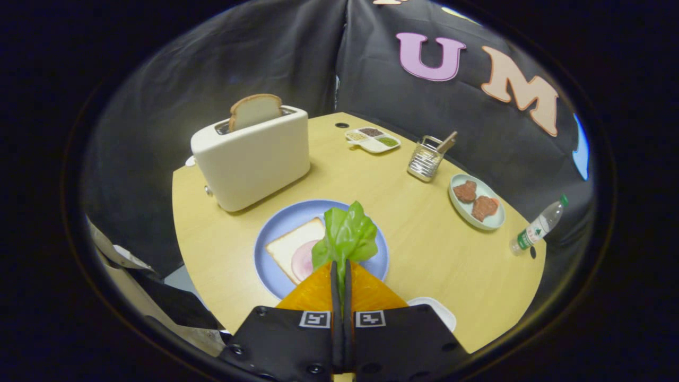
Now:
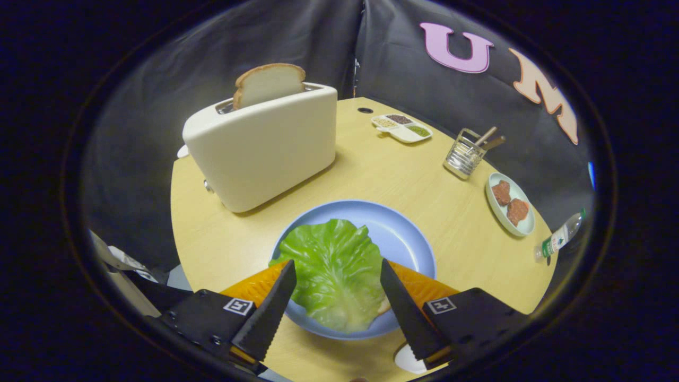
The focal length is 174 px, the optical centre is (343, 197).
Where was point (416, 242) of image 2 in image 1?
hidden
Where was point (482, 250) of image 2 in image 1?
[443, 242]
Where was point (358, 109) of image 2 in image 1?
[336, 124]
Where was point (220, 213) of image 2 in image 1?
[216, 212]
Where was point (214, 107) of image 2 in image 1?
[213, 127]
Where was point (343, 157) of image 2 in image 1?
[317, 168]
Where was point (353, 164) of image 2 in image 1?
[325, 173]
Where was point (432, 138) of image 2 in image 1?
[400, 147]
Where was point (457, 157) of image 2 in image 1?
[418, 162]
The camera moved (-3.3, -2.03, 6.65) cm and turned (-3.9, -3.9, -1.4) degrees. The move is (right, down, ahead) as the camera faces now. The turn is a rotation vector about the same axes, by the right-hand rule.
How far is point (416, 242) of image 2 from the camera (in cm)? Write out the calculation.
In image 1: hidden, so can't triangulate
Depth ≈ 21.7 cm
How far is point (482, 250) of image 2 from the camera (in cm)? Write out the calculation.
In image 1: (443, 242)
Lens distortion: too large to triangulate
Depth ≈ 23.2 cm
